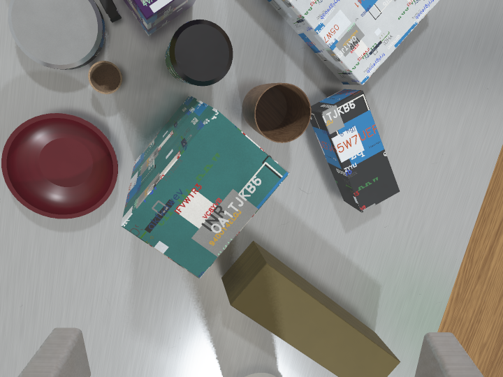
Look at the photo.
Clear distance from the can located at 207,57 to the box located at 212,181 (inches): 0.5
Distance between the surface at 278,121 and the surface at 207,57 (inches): 7.0
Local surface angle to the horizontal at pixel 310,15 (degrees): 0
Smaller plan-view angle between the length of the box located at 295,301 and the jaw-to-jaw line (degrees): 41
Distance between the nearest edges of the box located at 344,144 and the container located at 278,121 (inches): 0.8
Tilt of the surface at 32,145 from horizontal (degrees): 27
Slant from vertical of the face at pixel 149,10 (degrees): 89
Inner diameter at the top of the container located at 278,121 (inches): 2.3
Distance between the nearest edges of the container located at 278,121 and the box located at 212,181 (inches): 0.7
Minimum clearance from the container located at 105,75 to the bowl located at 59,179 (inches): 1.3
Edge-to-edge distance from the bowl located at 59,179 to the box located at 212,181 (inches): 0.6
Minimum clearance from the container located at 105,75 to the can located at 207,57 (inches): 1.9
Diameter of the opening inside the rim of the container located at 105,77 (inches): 1.2
